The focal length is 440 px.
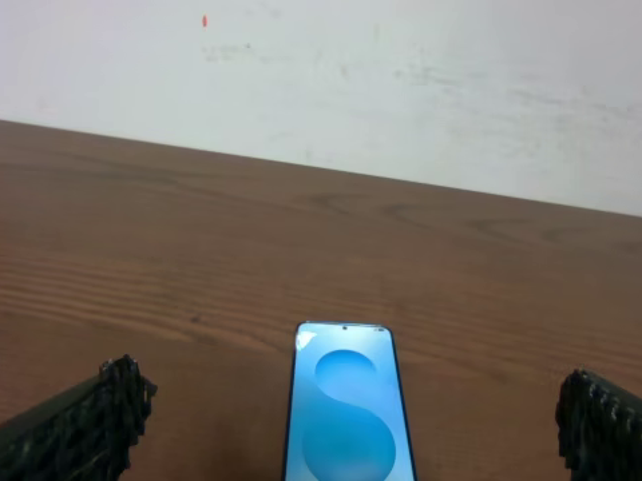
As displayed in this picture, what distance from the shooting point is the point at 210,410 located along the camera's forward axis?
0.908 ft

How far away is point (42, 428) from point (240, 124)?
0.560m

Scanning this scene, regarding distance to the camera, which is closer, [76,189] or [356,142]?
[76,189]

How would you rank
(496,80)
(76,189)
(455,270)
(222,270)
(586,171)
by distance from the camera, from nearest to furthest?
(222,270), (455,270), (76,189), (496,80), (586,171)

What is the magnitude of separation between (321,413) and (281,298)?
0.405 ft

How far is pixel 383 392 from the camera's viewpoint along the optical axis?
28.9cm

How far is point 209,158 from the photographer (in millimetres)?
602

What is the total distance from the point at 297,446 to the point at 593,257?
1.382ft

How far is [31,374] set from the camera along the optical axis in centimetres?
28.8

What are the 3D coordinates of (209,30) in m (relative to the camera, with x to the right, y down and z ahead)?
(-0.135, -0.257, 0.538)

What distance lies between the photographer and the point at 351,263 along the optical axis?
1.405ft

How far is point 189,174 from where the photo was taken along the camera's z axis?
556 mm

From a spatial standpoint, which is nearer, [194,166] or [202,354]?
[202,354]

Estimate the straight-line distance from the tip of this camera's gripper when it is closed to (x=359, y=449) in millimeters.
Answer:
182

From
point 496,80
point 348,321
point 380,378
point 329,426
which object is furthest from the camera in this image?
point 496,80

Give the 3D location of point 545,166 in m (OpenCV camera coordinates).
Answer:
(0.311, -0.103, 0.580)

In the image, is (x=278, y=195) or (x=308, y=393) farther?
(x=278, y=195)

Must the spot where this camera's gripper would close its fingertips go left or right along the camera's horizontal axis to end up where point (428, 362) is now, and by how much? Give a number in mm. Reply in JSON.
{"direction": "right", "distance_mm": 77}

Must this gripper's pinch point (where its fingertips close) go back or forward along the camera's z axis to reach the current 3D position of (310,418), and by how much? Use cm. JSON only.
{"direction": "forward", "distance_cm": 17.4}

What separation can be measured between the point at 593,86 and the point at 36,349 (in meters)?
0.637

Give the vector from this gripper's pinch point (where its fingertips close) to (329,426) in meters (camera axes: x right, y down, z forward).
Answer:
(0.000, 0.080, 0.169)

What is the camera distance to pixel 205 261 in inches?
16.09

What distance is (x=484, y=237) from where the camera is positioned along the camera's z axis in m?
0.501

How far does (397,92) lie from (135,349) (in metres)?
0.422

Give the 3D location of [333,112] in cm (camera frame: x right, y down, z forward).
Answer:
(1.8, -16.8, 57.2)

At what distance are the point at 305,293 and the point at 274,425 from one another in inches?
5.19

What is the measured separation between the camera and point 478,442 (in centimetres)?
27.3
